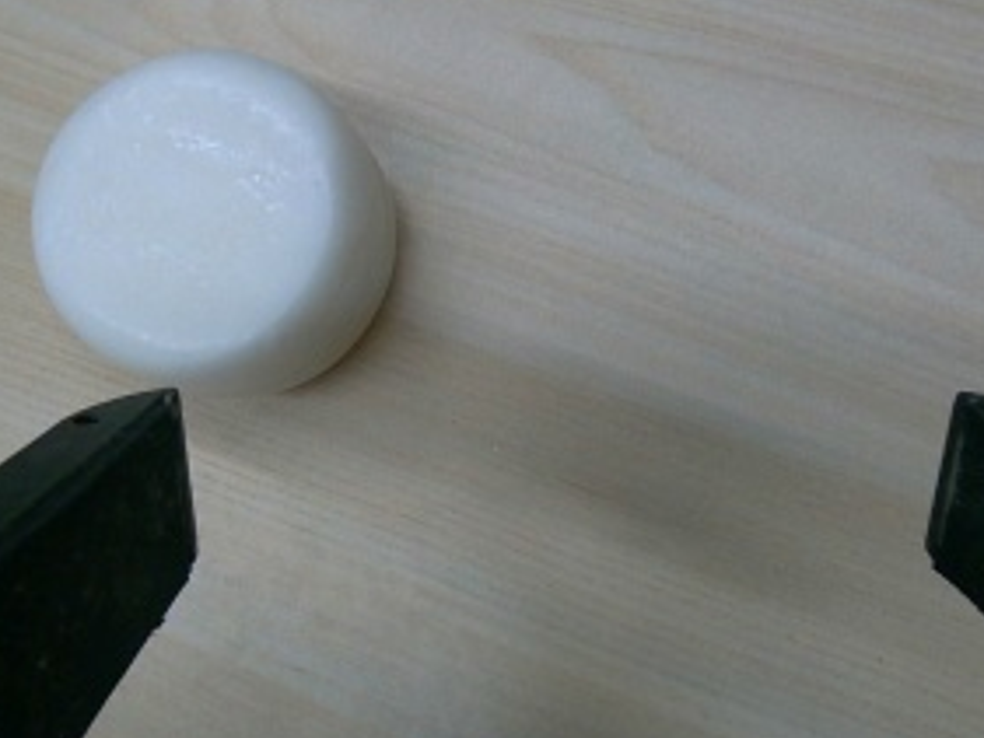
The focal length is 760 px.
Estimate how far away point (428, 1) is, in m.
0.18
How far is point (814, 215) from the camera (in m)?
0.16
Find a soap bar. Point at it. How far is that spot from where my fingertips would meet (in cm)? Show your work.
Where the fingertips would meet: pixel (552, 411), depth ≈ 11.2 cm
Soap bar: pixel (211, 218), depth ≈ 14.0 cm
Ahead = object depth − fingertip depth = 14.0 − 11.2 = 2.8 cm
Right of the fingertips ≈ -6.0 cm
Down from the fingertips ≈ -3.4 cm
Total distance = √(ahead² + right² + down²) = √(2.8² + (-6.0)² + (-3.4)²) = 7.4 cm
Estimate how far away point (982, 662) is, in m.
0.15
